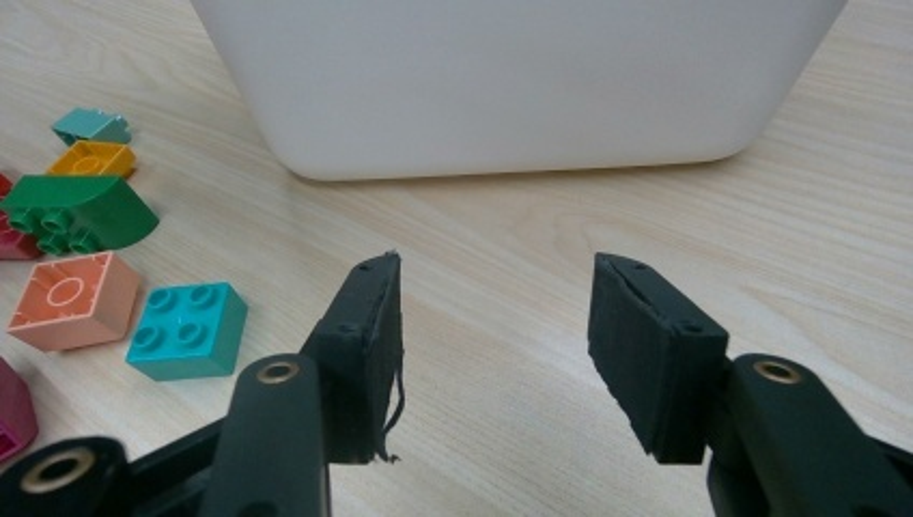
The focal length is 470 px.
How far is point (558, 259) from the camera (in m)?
0.205
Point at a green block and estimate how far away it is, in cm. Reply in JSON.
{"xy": [74, 212], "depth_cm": 20.2}
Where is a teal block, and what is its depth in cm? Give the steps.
Position in the image: (186, 330)
Opposite edges: (186, 285), (186, 378)
Span in the image = 378 - 285 = 93 px
Real span ≈ 3.6 cm
Depth = focal length × real span / span in the image = 470 × 3.6 / 93 = 18.2 cm
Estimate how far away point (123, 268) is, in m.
0.196
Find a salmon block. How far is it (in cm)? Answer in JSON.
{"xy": [72, 300], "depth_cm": 17.9}
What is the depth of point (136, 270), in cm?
21.5
